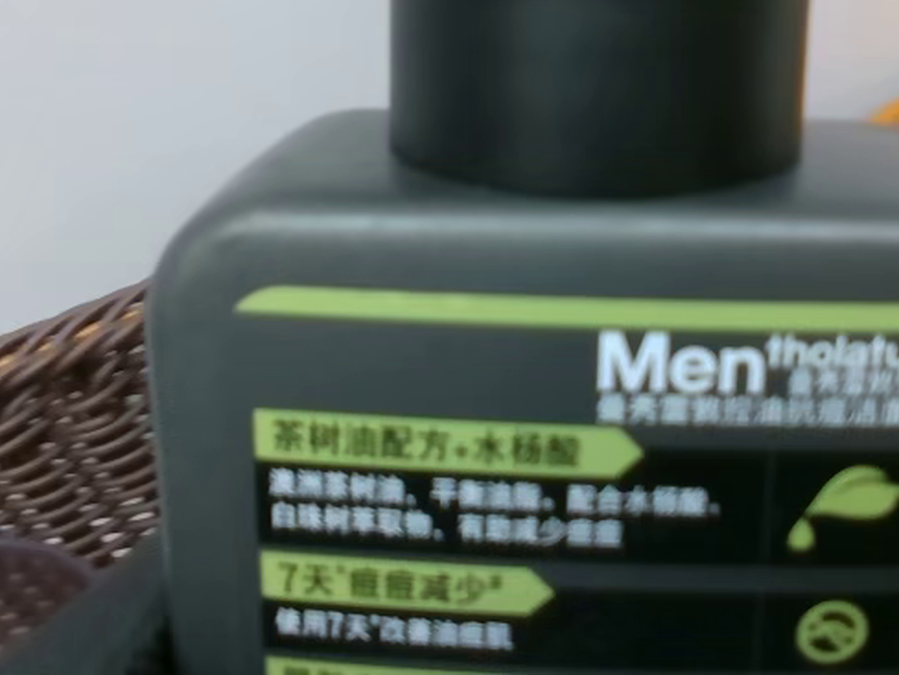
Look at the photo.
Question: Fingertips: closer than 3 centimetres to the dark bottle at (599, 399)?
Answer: no

